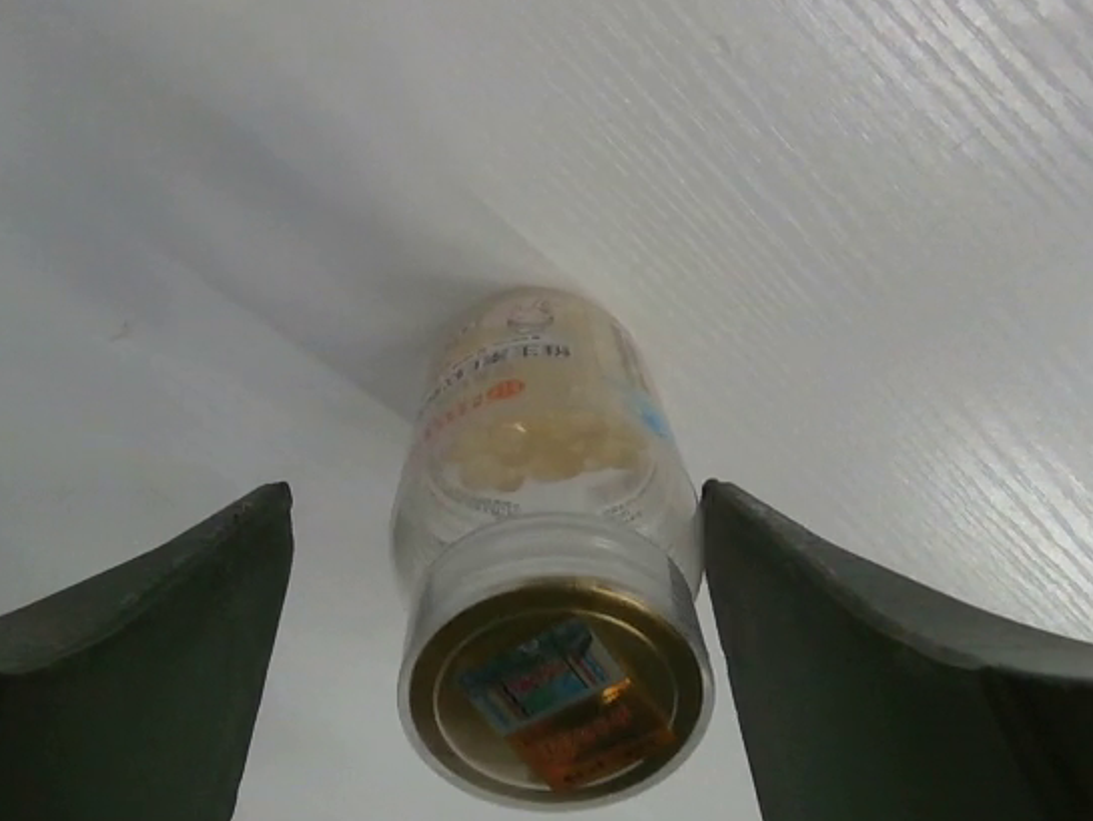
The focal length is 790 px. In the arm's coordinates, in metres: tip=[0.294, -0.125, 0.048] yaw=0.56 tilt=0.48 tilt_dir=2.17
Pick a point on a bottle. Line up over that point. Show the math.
Bottle: at (554, 689)
Spot straight below the gripper: (496, 498)
Gap right in the picture ≈ 0.009 m
Gap up in the picture ≈ 0.006 m (as if seen from straight overhead; perspective puts the point's pixel below the landing spot)
Picture right, in the arm's axes = (cos(yaw), sin(yaw)) = (cos(0.56), sin(0.56)) = (0.847, 0.531)
Picture up, in the arm's axes = (-sin(yaw), cos(yaw)) = (-0.531, 0.847)
Move = gap right × picture right + gap up × picture up = 0.009 × (0.847, 0.531) + 0.006 × (-0.531, 0.847) = (0.004, 0.010) m
New position = tip + move = (0.294, -0.125) + (0.004, 0.010) = (0.298, -0.115) m
Length of the move = √(0.004² + 0.010²) = 0.011 m
Lined up to begin with (within 0.02 m)? 0.011 < 0.02, so yes
